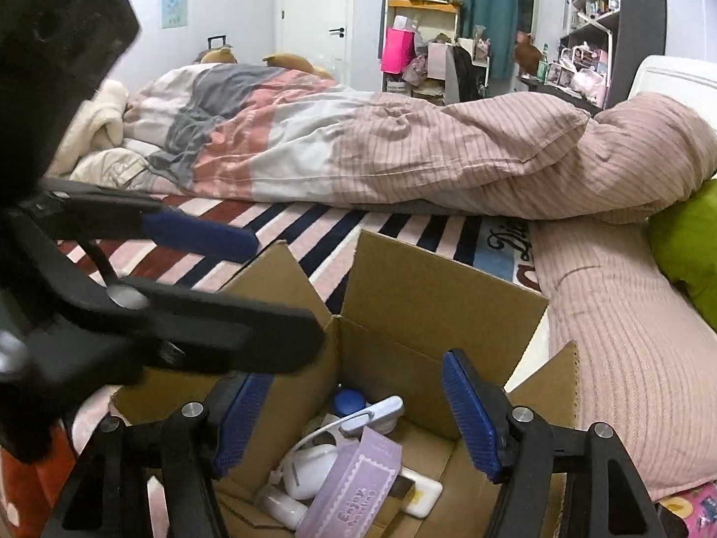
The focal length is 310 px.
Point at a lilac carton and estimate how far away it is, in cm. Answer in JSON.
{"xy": [355, 495], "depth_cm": 16.7}
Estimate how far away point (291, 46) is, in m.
2.603
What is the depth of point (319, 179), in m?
0.496
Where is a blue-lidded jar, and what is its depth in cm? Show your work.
Location: (350, 401)
Endpoints: (333, 405), (363, 395)
Size in pixels = sqrt((363 - 333)^2 + (405 - 395)^2) = 32 px
Physical size ≈ 2.8 cm
Distance = focal length * physical size / size in pixels = 310 * 2.8 / 32 = 27.1 cm
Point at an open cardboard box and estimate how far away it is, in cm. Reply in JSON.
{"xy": [434, 292], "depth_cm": 18.3}
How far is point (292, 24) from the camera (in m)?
2.437
